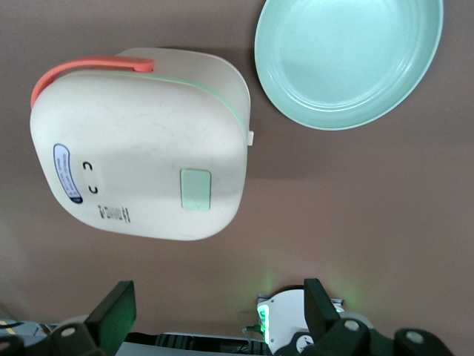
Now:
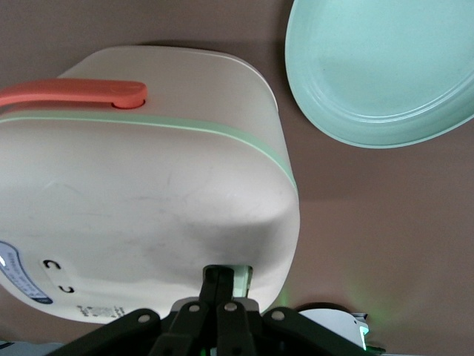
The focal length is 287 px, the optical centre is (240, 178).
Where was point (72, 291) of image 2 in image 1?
[96, 191]
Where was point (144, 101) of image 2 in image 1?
[152, 69]
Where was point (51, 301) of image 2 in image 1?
[82, 200]
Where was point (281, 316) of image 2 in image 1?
on the gripper
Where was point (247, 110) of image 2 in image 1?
[215, 80]
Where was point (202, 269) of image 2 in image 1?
[179, 171]
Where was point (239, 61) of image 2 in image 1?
[222, 60]
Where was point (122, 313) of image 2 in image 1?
[127, 214]
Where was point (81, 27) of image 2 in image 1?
[116, 35]
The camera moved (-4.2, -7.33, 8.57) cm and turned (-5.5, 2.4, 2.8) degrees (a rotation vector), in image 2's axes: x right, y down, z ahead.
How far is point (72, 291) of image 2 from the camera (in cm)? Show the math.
Match in image 1: (96, 191)
Lens distortion: small
Corrected for the turn = (96, 191) rotated by (5.5, -2.4, -2.8) degrees = (81, 171)
Disparity in y = 171 - 291 = -120 px
Pixels from centre = 171 - 178 = -7 px
Depth = (focal length * move down - pixels from centre * move ahead) / disparity = (287 * (-7.33) - (-7) * 8.57) / (-120) = (-2103.71 - (-59.99)) / (-120) = -2043.72 / (-120) = 17.0 cm
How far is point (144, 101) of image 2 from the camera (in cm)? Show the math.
Match in image 1: (152, 69)
Lens distortion: small
Corrected for the turn = (152, 69) rotated by (5.5, -2.4, -2.8) degrees = (128, 39)
Disparity in y = 39 - 101 = -62 px
Pixels from centre = 39 - 178 = -139 px
Depth = (focal length * move down - pixels from centre * move ahead) / disparity = (287 * (-7.33) - (-139) * 8.57) / (-62) = (-2103.71 - (-1191.23)) / (-62) = -912.48 / (-62) = 14.7 cm
